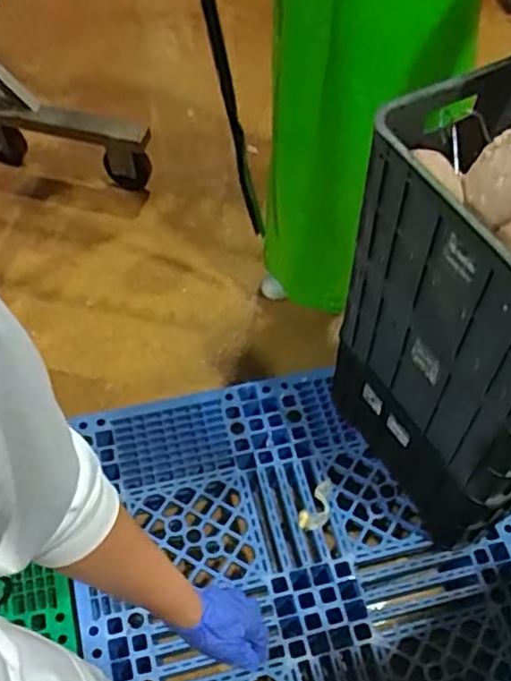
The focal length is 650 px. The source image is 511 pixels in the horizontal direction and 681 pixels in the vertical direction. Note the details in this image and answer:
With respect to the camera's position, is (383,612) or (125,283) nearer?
(383,612)

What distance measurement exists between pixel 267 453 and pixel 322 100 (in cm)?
72.8

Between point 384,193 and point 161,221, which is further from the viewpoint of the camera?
point 161,221

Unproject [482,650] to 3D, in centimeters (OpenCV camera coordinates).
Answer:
(47.1, 63.5, 121.4)

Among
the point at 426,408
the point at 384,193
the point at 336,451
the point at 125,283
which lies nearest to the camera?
the point at 384,193

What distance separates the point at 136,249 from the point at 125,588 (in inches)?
65.20

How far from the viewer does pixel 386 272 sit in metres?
1.163

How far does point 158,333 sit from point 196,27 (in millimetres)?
1339

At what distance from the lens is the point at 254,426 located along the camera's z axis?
155.0 cm

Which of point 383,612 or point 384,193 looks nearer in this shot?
point 384,193

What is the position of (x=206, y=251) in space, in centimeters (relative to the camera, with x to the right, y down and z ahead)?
(-14.0, -23.7, 206.9)

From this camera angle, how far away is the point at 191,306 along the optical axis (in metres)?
1.951

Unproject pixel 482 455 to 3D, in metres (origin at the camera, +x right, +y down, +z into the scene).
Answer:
(0.389, 0.199, 1.078)

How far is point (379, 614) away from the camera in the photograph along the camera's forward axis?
1.278 m

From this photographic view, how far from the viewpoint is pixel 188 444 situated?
1545mm

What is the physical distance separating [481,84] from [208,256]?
1052 millimetres

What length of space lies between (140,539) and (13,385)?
0.295m

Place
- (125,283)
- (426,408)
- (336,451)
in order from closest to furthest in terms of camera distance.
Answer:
(426,408) < (336,451) < (125,283)

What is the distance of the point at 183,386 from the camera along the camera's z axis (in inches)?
68.97

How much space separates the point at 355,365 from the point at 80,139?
119.8 cm

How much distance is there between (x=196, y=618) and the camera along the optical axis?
54.9cm

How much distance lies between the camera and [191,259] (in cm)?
209.3

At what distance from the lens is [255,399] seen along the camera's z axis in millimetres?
1589
